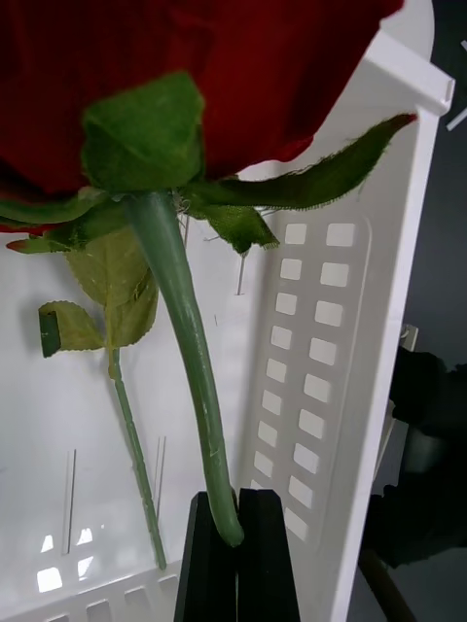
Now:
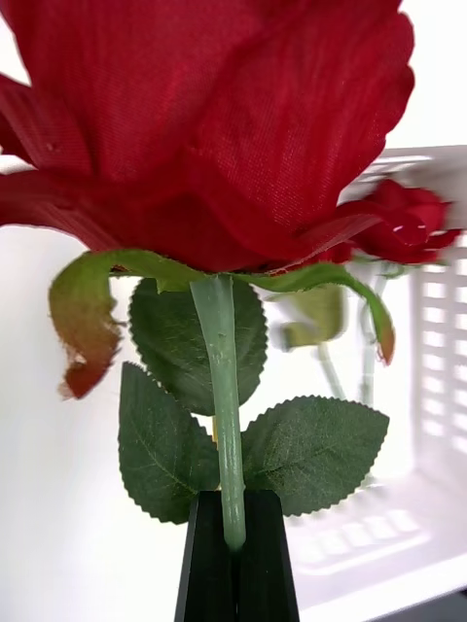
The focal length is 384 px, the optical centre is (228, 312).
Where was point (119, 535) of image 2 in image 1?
out of view
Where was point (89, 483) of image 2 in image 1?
out of view
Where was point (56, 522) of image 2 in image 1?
out of view
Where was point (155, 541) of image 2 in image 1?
out of view
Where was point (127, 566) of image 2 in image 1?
out of view
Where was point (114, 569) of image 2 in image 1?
out of view
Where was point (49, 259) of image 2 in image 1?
out of view
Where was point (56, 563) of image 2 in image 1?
out of view
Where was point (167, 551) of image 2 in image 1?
out of view
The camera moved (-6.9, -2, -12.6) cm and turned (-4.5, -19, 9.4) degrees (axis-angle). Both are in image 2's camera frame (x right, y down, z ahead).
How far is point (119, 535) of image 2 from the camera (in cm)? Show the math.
Same point in image 1: out of view, so can't triangulate
Depth by eye ≈ 37.7 cm
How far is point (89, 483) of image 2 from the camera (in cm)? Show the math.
Same point in image 1: out of view, so can't triangulate
Depth by eye ≈ 36.0 cm
